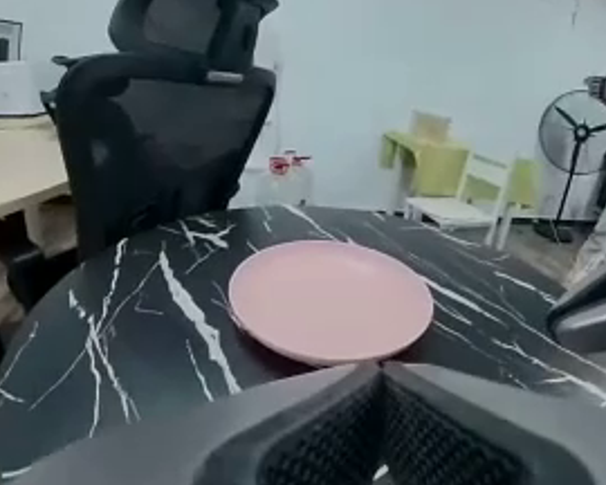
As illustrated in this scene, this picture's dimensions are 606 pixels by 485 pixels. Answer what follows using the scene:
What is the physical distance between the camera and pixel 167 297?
42.9 centimetres

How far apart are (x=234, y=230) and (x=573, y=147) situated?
133.46 inches

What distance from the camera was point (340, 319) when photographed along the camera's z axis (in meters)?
0.409

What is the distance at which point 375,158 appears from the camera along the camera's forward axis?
96.88 inches

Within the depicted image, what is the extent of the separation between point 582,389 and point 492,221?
1635mm

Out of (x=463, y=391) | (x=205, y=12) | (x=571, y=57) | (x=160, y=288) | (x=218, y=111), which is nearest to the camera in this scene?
(x=463, y=391)

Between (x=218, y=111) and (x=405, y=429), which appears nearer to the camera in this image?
(x=405, y=429)

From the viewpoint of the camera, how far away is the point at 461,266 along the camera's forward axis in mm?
561

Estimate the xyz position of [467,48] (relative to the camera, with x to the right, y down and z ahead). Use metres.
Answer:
(1.227, -1.498, 2.134)

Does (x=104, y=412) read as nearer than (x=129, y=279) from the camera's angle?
Yes

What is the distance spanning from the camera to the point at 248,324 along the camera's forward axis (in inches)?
13.66

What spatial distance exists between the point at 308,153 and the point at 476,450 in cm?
242.4

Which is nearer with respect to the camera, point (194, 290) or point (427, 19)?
point (194, 290)

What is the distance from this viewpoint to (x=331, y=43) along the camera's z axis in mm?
2074

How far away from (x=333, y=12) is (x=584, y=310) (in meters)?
2.409

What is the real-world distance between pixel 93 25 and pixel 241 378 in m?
2.582

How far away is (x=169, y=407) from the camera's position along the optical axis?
0.287 meters

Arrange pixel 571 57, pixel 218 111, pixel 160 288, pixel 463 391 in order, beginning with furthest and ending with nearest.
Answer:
pixel 571 57 > pixel 218 111 > pixel 160 288 > pixel 463 391

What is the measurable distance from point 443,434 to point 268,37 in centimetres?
234.6

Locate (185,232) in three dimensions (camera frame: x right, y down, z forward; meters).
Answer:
(-0.206, -0.016, 0.596)

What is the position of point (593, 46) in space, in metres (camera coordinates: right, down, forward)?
(2.708, -1.859, 2.149)

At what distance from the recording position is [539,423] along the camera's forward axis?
0.058 metres

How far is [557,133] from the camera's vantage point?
2463 millimetres
